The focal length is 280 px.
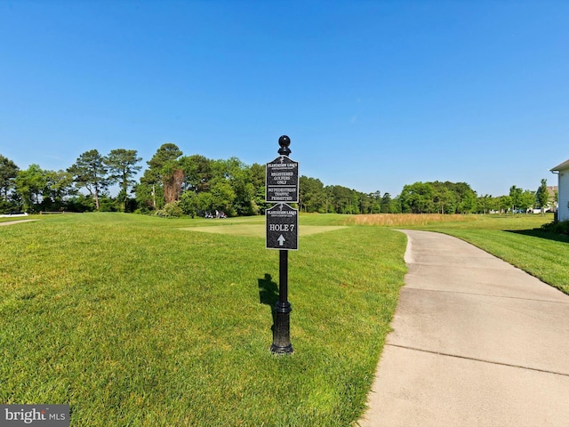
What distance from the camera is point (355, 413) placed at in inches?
95.3

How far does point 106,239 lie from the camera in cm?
634

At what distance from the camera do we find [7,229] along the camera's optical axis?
6.72 meters

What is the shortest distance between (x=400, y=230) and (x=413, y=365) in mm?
19516

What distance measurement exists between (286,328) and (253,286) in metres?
2.00

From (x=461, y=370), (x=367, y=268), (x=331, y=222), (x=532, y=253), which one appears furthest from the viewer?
(x=331, y=222)

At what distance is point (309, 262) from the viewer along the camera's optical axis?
7.34 metres

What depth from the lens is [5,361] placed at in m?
2.53

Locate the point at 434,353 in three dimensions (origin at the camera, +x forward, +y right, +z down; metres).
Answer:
(3.46, 1.84, 1.72)

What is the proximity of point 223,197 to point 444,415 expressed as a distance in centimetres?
5440

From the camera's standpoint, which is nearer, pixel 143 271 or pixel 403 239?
pixel 143 271

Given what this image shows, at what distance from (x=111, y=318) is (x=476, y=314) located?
18.0ft

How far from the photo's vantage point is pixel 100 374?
2.54 meters

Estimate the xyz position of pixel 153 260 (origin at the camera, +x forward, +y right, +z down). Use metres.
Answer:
(5.55, -2.58, 0.92)

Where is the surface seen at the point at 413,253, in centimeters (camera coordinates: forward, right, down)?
(1104, 507, 155)

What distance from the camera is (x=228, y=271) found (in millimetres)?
5660

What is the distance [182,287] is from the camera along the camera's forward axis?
461cm

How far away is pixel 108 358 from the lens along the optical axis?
9.03 ft

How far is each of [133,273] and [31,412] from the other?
2754 mm

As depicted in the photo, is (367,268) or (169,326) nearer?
(169,326)

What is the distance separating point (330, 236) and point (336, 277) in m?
8.55

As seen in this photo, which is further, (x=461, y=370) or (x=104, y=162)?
(x=104, y=162)

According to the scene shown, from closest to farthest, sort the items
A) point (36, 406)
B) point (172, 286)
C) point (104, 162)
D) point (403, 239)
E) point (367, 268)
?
point (36, 406)
point (172, 286)
point (367, 268)
point (403, 239)
point (104, 162)
